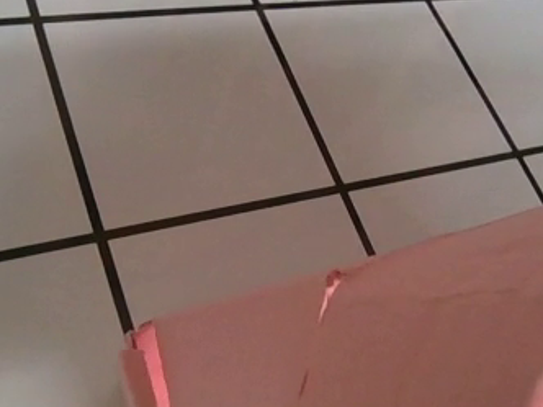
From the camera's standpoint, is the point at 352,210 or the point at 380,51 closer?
the point at 352,210

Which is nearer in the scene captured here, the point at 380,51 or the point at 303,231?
the point at 303,231

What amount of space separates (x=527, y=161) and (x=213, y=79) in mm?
154

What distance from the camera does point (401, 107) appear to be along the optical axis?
0.992 feet

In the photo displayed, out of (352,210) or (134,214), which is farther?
(352,210)

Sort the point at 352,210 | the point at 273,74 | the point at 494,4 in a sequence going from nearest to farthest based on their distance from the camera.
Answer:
1. the point at 352,210
2. the point at 273,74
3. the point at 494,4

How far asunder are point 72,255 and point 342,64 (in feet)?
0.510

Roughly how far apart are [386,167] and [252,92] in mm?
66

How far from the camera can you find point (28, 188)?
0.743ft

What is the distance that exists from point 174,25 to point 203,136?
5.8cm

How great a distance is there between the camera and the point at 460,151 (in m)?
0.300

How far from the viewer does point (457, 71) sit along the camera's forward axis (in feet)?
1.073

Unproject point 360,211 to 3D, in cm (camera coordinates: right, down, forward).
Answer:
(3.6, 0.4, 26.5)

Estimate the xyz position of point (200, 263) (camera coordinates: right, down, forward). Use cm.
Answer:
(-2.5, 2.2, 23.2)

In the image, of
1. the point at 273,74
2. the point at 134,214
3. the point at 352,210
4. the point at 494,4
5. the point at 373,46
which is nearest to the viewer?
the point at 134,214

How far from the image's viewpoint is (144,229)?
9.15 inches

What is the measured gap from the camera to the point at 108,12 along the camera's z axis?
278 millimetres

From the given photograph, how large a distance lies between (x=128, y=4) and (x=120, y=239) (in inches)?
4.47

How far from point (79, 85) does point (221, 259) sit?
8.9cm

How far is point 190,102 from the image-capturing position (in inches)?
10.51

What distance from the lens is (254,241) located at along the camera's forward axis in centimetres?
24.3

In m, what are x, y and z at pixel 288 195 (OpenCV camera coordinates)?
(0.007, -0.003, 0.258)

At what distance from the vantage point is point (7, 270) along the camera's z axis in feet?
0.689
